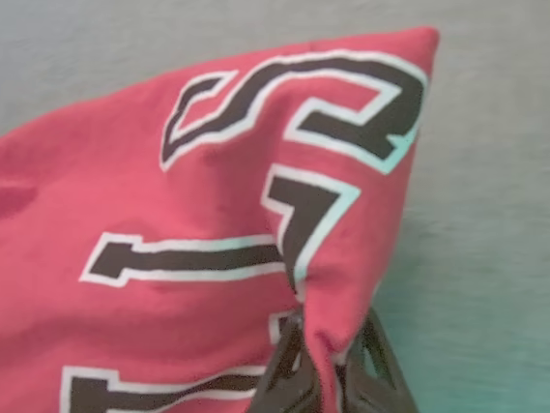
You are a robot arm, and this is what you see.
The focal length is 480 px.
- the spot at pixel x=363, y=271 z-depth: 8.8 cm
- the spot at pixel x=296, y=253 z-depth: 9.3 cm
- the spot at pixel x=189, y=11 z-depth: 24.0 cm
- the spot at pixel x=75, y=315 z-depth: 11.2 cm
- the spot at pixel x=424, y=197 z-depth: 14.0 cm
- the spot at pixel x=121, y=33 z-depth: 24.2 cm
